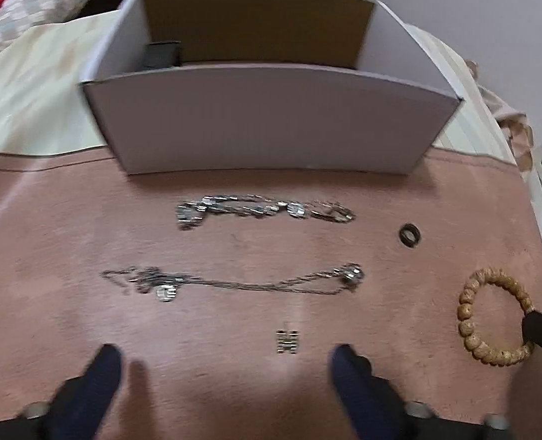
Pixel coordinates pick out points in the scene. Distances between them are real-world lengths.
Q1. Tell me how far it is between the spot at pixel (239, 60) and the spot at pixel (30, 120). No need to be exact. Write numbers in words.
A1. seventeen centimetres

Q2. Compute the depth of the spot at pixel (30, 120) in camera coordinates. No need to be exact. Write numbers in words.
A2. sixteen centimetres

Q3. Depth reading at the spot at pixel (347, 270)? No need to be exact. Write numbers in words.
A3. fifteen centimetres

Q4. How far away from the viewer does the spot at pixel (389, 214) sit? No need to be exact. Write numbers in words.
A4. seventeen centimetres

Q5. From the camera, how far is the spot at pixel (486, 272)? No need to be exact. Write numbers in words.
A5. seventeen centimetres

